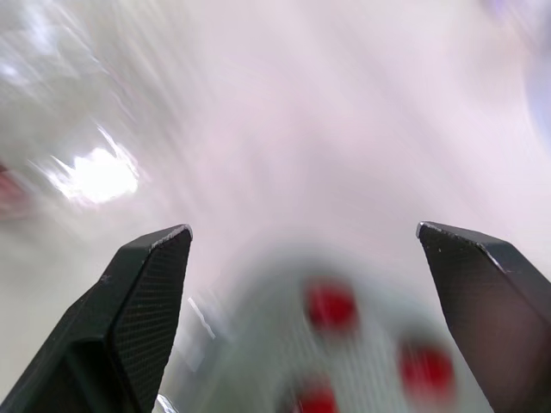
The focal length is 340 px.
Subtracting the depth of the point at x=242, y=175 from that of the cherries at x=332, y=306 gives -0.066 m.
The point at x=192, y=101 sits 0.259 m from the camera.
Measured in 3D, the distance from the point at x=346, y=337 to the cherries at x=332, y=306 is 0.037 m.
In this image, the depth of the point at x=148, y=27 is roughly 0.277 m.
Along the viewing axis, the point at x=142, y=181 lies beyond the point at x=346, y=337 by 0.032 m.
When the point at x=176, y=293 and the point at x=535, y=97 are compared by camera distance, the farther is the point at x=535, y=97.
